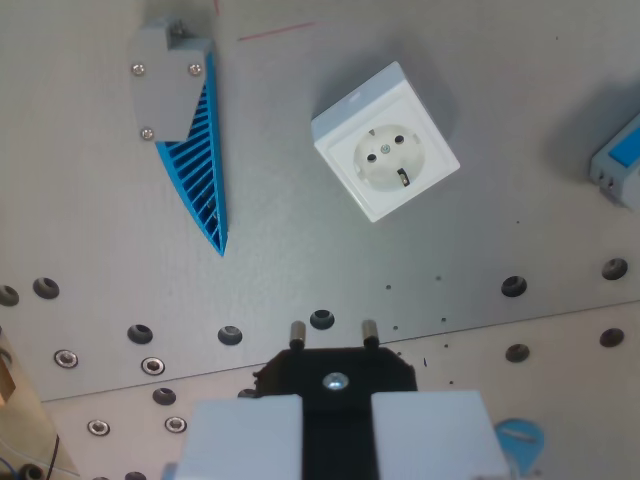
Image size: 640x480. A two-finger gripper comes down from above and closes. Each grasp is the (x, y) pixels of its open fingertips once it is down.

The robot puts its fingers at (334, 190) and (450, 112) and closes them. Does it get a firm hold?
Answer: Yes

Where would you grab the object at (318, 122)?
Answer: [[326, 178], [442, 99]]

